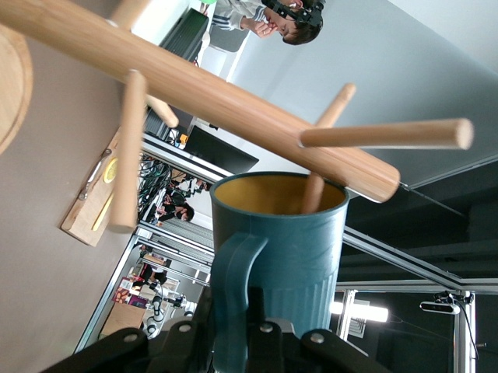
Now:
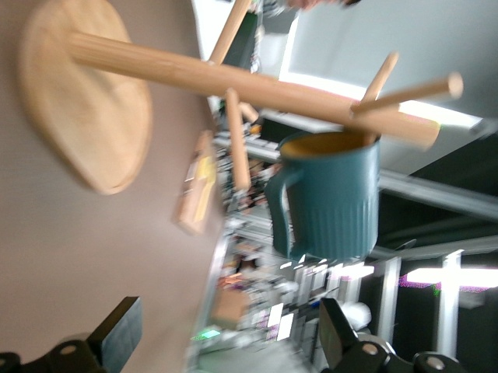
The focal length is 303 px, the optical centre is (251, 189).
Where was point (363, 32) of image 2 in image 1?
[303, 71]
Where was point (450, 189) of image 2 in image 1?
[360, 234]
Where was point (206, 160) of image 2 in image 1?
[114, 162]
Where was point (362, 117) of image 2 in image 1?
[313, 150]
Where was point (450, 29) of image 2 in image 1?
[373, 90]
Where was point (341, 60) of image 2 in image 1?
[279, 91]
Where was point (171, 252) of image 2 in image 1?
[49, 266]
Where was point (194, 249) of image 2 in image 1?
[86, 261]
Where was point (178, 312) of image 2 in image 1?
[49, 336]
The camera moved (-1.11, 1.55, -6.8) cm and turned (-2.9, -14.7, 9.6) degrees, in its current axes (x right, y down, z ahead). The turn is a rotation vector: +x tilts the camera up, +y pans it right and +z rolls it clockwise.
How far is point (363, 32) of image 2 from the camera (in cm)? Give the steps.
In image 1: (303, 71)
Lens distortion: small
Corrected for the turn = (303, 71) rotated by (2.9, 14.7, -9.6) degrees = (366, 29)
Shift in x = 366 - 363 = 3 px, too small to triangulate
Estimated depth ~ 271.5 cm
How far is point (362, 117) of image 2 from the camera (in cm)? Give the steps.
In image 1: (313, 150)
Lens distortion: small
Corrected for the turn = (313, 150) rotated by (2.9, 14.7, -9.6) degrees = (391, 112)
Shift in x = 391 - 362 = 29 px
Pixels from centre = 391 - 251 = 140 px
Depth = (focal length * move right - pixels from centre * move ahead) / shift = (303 * (-1.11) - 140 * (-6.8)) / 29 = (-336.33 - (-952)) / 29 = 615.67 / 29 = 21.2 cm
